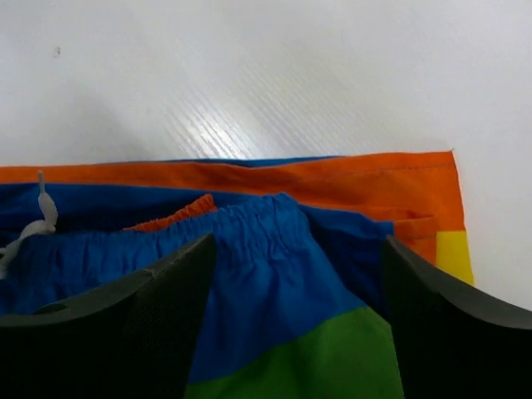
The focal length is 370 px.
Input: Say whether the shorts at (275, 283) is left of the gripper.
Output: yes
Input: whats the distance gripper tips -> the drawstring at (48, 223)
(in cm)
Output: 14.0 centimeters
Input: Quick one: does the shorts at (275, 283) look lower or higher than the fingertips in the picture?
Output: lower
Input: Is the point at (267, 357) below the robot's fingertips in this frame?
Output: yes
